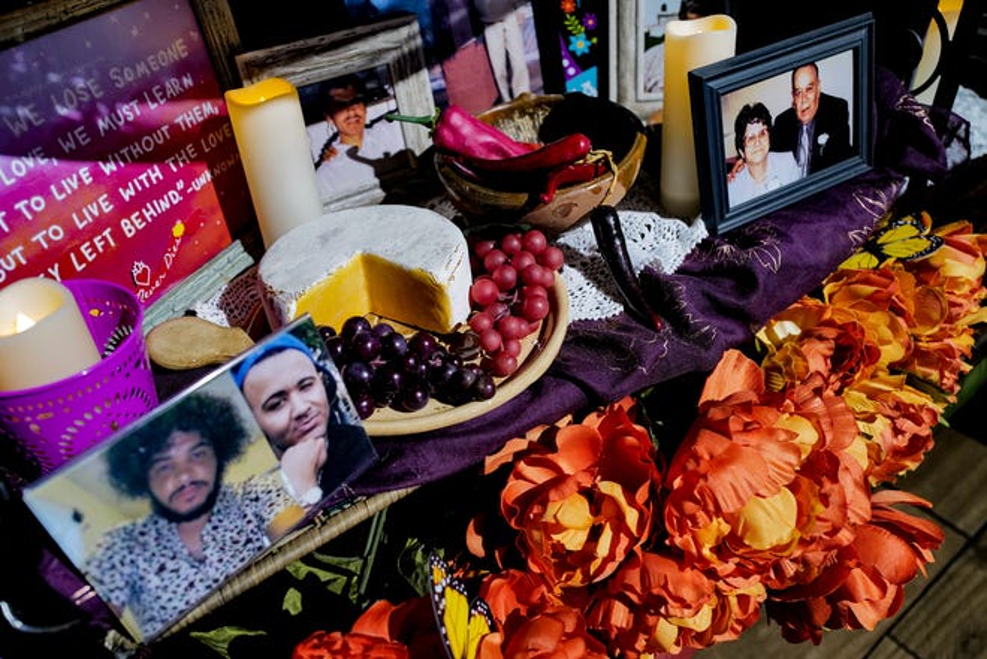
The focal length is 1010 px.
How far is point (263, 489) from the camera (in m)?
0.675
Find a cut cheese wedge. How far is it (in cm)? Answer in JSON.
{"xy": [370, 269], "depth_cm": 84.0}
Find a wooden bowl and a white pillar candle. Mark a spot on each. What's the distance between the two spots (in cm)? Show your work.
Wooden bowl: at (546, 130), depth ≈ 101.9 cm
White pillar candle: at (679, 108), depth ≈ 95.9 cm
Offset in the image plane ≈ 12.4 cm
Depth offset = 101.9 - 95.9 = 6.0 cm
Total distance = √(offset in the image plane² + depth offset²) = √(12.4² + 6.0²) = 13.8 cm
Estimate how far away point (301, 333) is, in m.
0.656
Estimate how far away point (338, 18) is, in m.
0.924
